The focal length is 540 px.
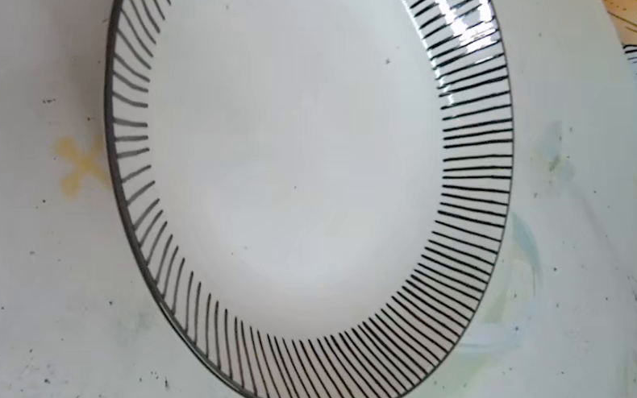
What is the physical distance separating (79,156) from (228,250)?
0.067 metres

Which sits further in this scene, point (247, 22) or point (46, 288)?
point (247, 22)

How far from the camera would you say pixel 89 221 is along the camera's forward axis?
0.574 feet

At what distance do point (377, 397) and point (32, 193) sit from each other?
0.144 m

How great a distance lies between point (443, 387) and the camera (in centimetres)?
30.8

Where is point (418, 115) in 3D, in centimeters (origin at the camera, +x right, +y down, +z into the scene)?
(4.4, -3.7, 26.9)

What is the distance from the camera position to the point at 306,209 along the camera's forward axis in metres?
0.234

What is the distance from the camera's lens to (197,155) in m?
0.201

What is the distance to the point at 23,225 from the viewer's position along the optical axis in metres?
0.161

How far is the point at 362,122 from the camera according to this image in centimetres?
25.3

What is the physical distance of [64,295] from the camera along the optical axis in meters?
0.169

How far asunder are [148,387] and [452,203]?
6.30 inches

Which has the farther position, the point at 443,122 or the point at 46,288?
the point at 443,122

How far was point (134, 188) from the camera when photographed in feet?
0.596

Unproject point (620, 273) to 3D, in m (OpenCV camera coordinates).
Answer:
(0.224, 0.054, 0.460)

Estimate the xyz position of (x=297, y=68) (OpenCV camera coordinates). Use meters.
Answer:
(-0.011, -0.051, 0.230)

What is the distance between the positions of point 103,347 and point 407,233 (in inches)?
5.75

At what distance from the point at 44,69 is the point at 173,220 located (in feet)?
0.214

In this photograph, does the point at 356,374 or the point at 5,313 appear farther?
the point at 356,374

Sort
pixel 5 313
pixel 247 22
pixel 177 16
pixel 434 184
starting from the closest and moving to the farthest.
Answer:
pixel 5 313 → pixel 177 16 → pixel 247 22 → pixel 434 184

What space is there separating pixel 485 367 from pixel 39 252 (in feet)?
0.870

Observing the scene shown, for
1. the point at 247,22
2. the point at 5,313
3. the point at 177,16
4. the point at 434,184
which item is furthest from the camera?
the point at 434,184

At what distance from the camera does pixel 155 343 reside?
191 millimetres
